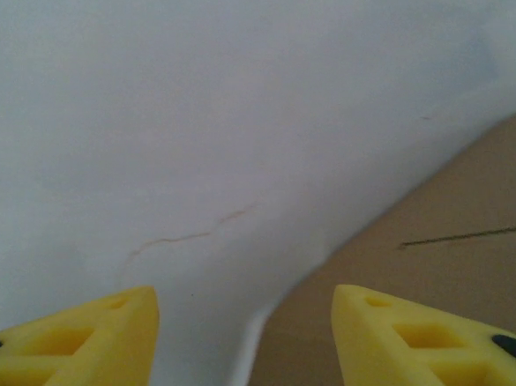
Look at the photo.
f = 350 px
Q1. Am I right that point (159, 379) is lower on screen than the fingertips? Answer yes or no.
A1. Yes

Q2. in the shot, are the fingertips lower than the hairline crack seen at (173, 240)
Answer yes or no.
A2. Yes

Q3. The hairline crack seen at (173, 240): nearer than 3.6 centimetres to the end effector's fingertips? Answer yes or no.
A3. No

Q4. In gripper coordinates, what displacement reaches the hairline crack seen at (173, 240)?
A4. Left by 3.4 centimetres; down by 2.9 centimetres; forward by 6.7 centimetres

